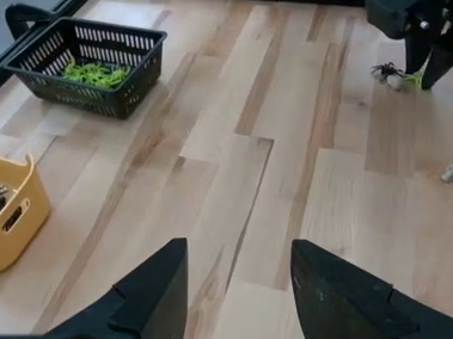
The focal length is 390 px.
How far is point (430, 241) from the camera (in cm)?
30.3
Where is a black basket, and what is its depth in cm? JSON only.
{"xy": [84, 41], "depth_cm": 48.8}
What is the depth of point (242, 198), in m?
0.347
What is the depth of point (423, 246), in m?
0.301
